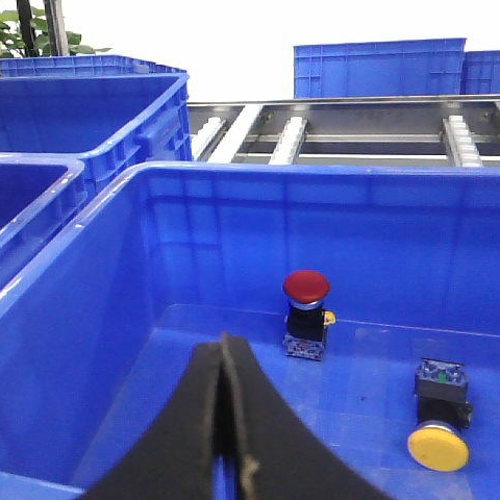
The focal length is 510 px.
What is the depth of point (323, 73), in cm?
121.5
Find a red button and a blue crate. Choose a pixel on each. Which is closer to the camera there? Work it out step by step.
Red button: pixel (305, 285), depth ≈ 41.5 cm
Blue crate: pixel (407, 67), depth ≈ 115.3 cm
Depths: 41.5 < 115.3
Closer: red button
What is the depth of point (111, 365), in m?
0.42
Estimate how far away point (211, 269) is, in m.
0.49
